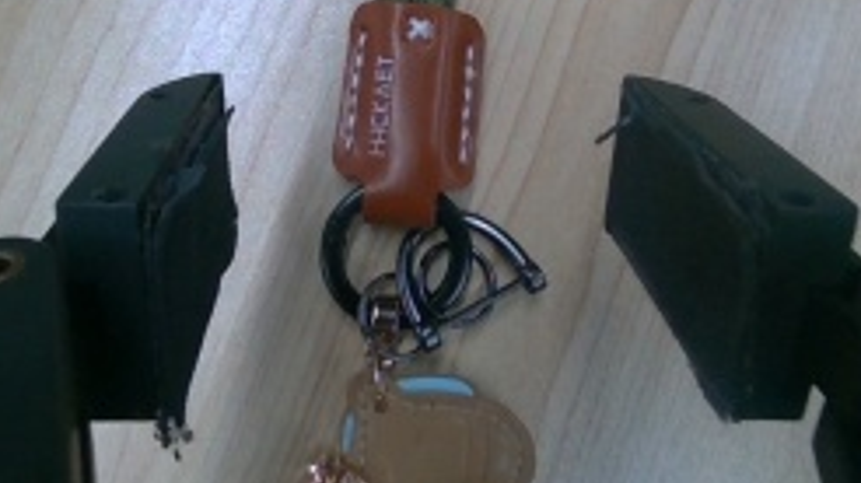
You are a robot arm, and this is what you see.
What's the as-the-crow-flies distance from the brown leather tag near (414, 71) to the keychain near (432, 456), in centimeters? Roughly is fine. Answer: About 7 cm
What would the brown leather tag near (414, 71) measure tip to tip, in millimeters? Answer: About 39 mm
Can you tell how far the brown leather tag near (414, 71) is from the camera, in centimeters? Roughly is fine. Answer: About 14 cm
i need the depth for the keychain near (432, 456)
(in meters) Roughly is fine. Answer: About 0.14 m
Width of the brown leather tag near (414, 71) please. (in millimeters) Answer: About 25 mm
